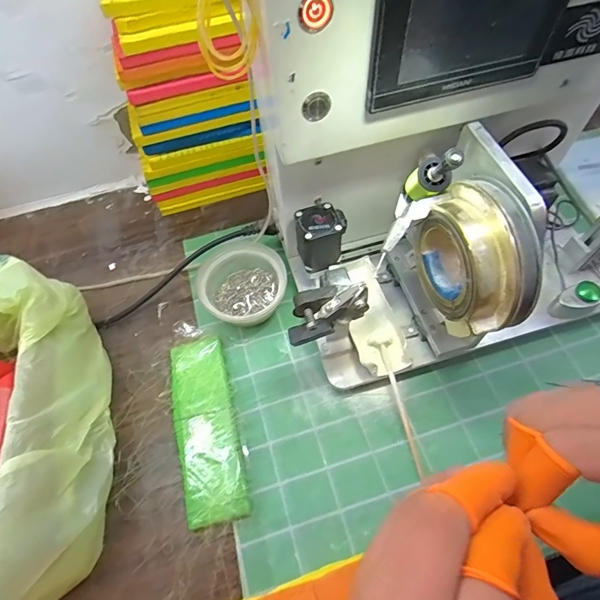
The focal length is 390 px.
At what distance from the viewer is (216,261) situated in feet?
1.47

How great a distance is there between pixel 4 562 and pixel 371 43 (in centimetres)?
42.2

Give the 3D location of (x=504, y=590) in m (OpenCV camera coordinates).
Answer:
(0.076, 0.108, 0.146)

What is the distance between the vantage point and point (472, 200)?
0.29 m

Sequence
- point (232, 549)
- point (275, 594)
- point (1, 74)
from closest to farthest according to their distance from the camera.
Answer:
point (275, 594), point (232, 549), point (1, 74)

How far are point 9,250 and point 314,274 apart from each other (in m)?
0.43

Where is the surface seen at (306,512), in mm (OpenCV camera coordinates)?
(6, 195, 360)

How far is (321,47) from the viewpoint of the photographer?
251 millimetres

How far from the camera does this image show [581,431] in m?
0.19

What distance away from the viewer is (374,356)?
0.41 metres

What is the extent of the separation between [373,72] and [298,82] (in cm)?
5.2

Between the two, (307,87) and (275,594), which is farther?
(275,594)

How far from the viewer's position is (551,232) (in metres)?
0.46

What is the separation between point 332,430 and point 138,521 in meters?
0.20

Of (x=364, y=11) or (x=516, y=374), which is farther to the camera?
(x=516, y=374)

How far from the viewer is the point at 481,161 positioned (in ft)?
0.99

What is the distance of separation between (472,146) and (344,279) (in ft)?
0.47

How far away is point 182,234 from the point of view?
1.778ft

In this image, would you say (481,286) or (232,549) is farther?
(232,549)

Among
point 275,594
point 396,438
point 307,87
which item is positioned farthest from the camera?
point 396,438

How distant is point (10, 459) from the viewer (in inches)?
11.71

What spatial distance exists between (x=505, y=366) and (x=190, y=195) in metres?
0.45

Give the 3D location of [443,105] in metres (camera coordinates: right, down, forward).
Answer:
(0.113, -0.154, 0.311)
